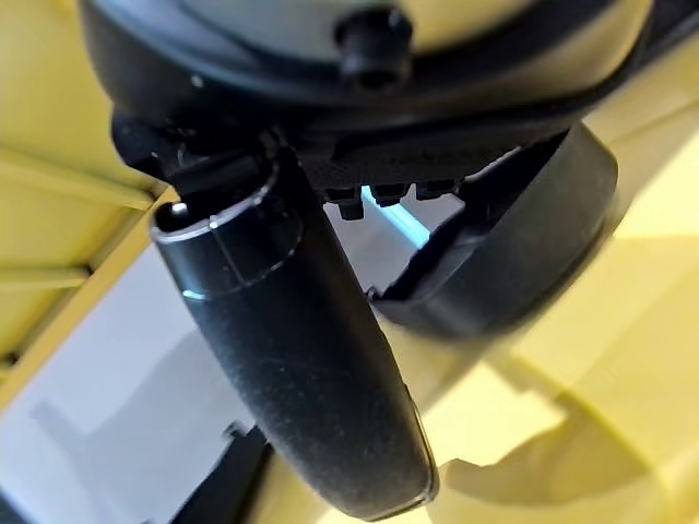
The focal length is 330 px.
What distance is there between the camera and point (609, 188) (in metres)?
0.157

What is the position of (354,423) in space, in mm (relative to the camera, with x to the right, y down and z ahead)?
(1, 30, 66)

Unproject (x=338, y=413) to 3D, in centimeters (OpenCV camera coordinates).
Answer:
(-0.2, 2.8, 6.5)

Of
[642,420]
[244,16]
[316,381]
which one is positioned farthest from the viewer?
[642,420]

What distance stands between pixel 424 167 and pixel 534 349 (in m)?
0.107

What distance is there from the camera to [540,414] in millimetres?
112

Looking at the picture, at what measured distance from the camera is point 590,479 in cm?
8.5

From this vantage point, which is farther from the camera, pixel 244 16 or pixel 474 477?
pixel 474 477

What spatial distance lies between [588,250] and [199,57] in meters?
0.167

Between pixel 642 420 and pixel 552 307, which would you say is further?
pixel 552 307

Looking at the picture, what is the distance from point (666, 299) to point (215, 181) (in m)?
0.138

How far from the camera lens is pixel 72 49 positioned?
277 millimetres

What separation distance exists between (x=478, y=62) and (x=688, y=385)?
0.319 ft

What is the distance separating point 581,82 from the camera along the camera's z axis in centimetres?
5.1

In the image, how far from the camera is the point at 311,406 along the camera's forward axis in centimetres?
6.3

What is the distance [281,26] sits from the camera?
4.2 centimetres

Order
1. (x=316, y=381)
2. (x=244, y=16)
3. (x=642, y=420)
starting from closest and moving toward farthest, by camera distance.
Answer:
(x=244, y=16)
(x=316, y=381)
(x=642, y=420)

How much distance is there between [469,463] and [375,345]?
87 millimetres

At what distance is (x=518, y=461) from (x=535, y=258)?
89 mm

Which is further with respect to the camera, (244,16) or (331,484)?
(331,484)

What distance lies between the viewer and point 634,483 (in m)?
0.077

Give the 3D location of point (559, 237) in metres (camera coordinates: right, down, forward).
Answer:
(0.097, -0.016, 0.150)

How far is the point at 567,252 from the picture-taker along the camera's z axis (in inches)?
5.91
